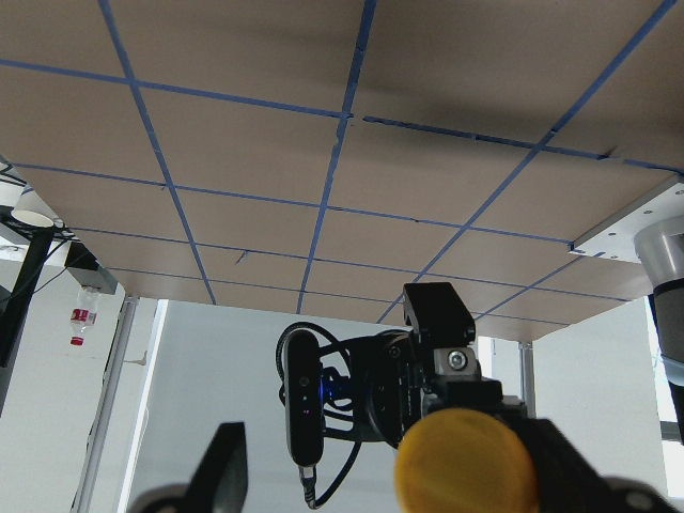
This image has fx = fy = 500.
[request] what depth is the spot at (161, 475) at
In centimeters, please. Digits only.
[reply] 220.1
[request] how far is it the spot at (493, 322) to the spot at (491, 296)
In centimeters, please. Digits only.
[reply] 23.8
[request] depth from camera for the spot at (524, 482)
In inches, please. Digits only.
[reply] 5.4
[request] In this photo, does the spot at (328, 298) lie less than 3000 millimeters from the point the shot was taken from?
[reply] yes
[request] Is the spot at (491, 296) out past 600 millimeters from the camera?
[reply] yes
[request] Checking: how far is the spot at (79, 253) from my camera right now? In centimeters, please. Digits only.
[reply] 124.2
